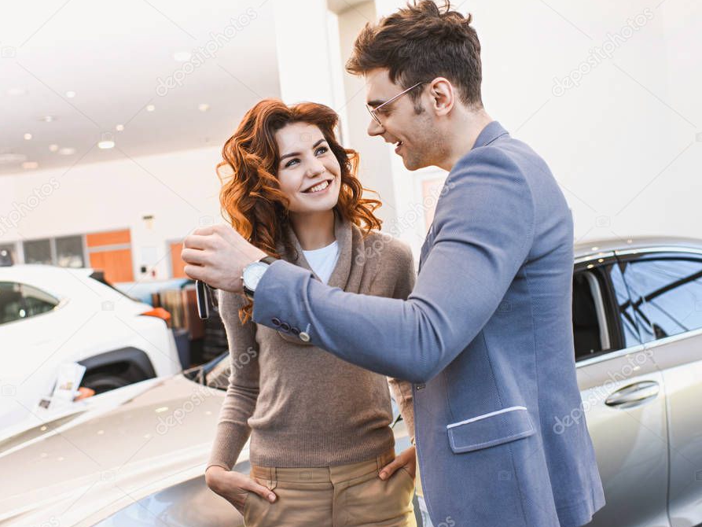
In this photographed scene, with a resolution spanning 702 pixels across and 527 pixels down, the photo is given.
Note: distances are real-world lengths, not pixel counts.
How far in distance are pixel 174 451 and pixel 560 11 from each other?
407cm

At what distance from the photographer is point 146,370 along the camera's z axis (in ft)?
13.9

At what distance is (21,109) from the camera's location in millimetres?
8459

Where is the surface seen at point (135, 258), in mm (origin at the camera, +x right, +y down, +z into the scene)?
(-4319, -102, 13656)

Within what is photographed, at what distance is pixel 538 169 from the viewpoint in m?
0.98

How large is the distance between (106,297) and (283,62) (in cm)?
186

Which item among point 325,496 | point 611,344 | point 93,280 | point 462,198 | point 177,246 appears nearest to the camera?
point 462,198

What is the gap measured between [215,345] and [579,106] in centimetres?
417

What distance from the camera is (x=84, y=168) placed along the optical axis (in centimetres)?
1355

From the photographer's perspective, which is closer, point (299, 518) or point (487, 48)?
point (299, 518)

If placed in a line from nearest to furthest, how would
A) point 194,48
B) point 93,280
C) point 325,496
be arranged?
1. point 325,496
2. point 93,280
3. point 194,48

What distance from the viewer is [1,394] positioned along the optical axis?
3.78m

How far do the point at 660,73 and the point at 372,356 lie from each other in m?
4.90

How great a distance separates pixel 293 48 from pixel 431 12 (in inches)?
123

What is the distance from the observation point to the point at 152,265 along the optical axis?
13.5 meters

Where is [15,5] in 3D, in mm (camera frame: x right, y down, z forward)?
(-2541, -1949, 5174)

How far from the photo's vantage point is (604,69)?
4784 mm

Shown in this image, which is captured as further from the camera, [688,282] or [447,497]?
[688,282]

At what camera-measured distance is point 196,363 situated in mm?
6965

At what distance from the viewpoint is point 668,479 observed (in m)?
2.05

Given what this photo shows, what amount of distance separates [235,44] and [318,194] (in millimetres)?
5941

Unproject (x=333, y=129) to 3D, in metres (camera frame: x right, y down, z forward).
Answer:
(-0.04, -0.31, 1.59)

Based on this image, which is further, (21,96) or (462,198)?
(21,96)
